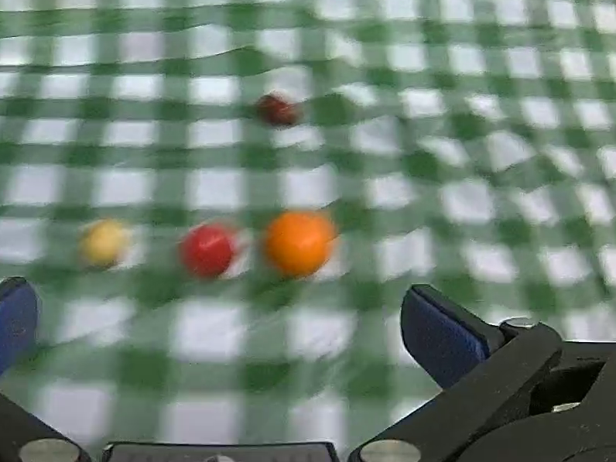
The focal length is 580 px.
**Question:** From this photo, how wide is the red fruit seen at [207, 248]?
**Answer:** approximately 3.0 centimeters

